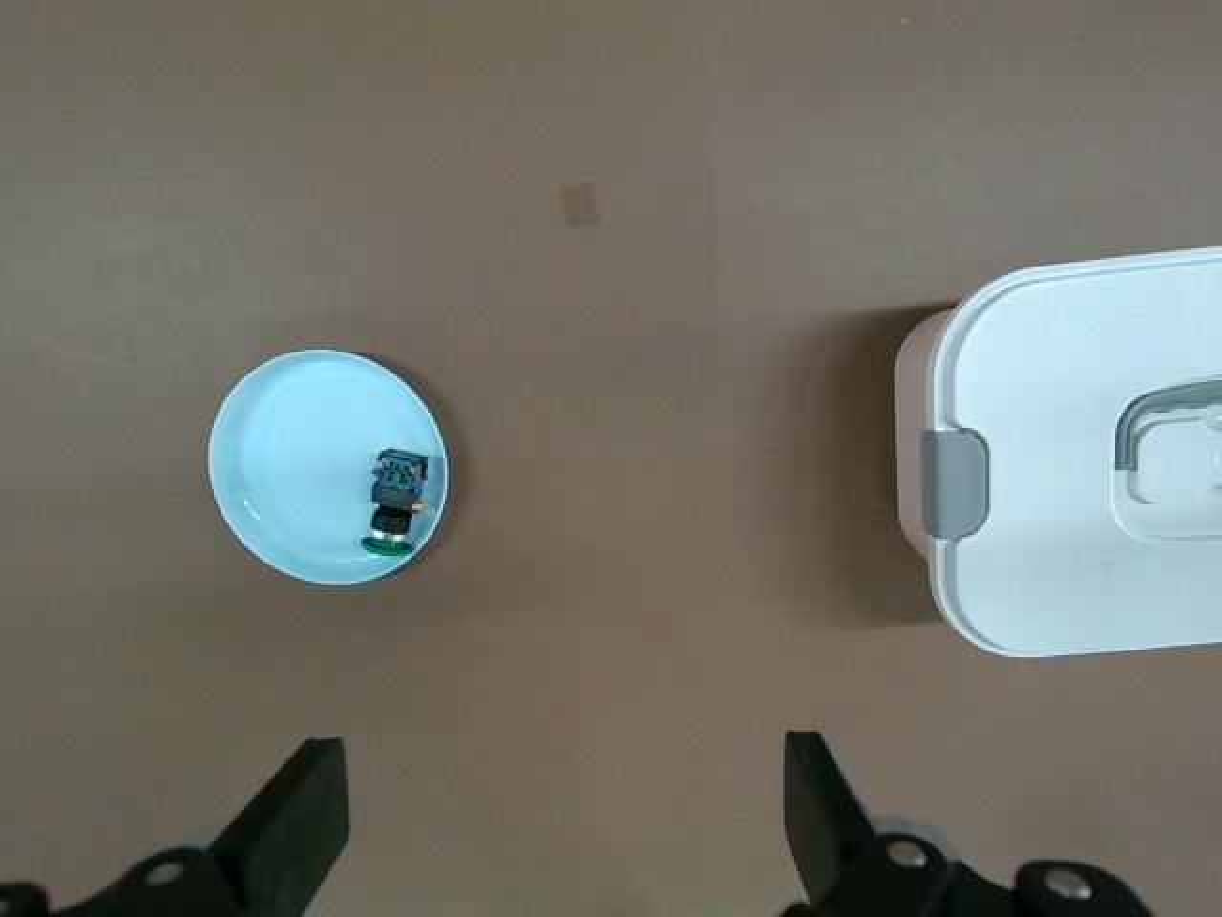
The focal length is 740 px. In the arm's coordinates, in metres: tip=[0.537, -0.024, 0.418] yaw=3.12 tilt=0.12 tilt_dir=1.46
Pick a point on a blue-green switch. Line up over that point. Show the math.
Blue-green switch: at (396, 497)
Spot straight below the gripper: (609, 435)
Offset right in the picture ~ -0.161 m
Offset up in the picture ~ -0.040 m
Picture right, in the arm's axes = (cos(yaw), sin(yaw)) = (cos(3.12), sin(3.12)) = (-1.000, 0.022)
Picture up, in the arm's axes = (-sin(yaw), cos(yaw)) = (-0.022, -1.000)
Move = offset right * picture right + offset up * picture up = -0.161 * (-1.000, 0.022) + (-0.040) * (-0.022, -1.000) = (0.162, 0.036) m
Goal = tip + move = (0.537, -0.024) + (0.162, 0.036) = (0.699, 0.012) m
Length of the move = sqrt(0.162**2 + 0.036**2) = 0.166 m
Lined up before the move (within 0.02 m)? 0.166 >= 0.02, so no
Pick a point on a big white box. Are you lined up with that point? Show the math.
Big white box: at (1068, 384)
Spot straight below the gripper: (609, 435)
Offset right in the picture ~ 0.263 m
Offset up in the picture ~ 0.050 m
Picture right, in the arm's axes = (cos(yaw), sin(yaw)) = (cos(3.12), sin(3.12)) = (-1.000, 0.022)
Picture up, in the arm's axes = (-sin(yaw), cos(yaw)) = (-0.022, -1.000)
Move = offset right * picture right + offset up * picture up = 0.263 * (-1.000, 0.022) + 0.050 * (-0.022, -1.000) = (-0.264, -0.044) m
Goal = tip + move = (0.537, -0.024) + (-0.264, -0.044) = (0.273, -0.068) m
Length of the move = sqrt((-0.264)**2 + (-0.044)**2) = 0.268 m
Lined up (within 0.02 m)? 0.268 >= 0.02, so no
